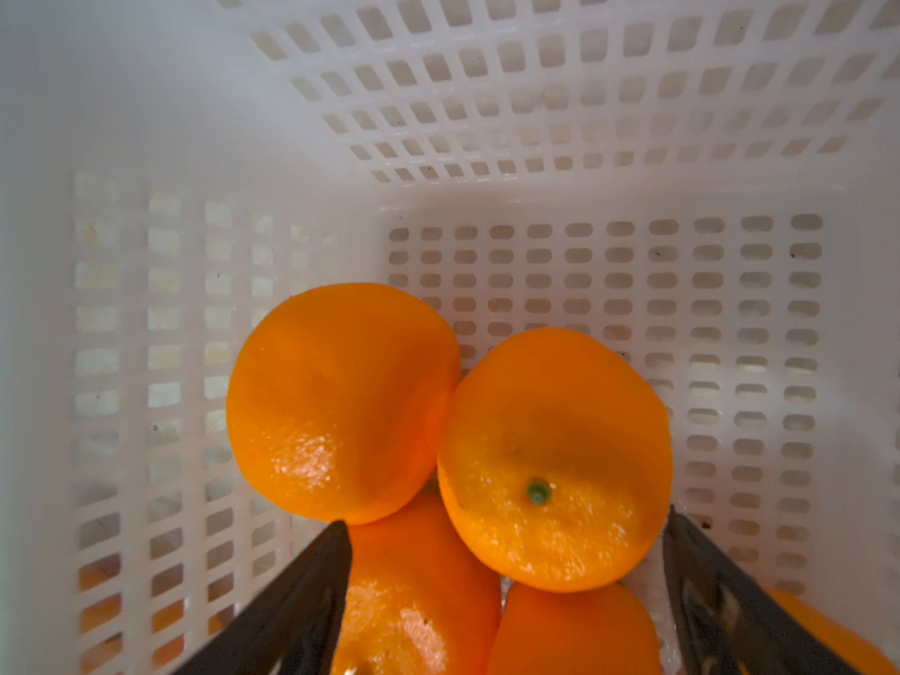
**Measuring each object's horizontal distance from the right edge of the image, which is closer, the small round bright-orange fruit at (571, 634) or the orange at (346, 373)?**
the small round bright-orange fruit

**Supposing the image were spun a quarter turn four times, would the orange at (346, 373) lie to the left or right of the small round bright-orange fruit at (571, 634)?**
left

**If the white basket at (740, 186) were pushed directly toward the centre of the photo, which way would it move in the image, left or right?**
left

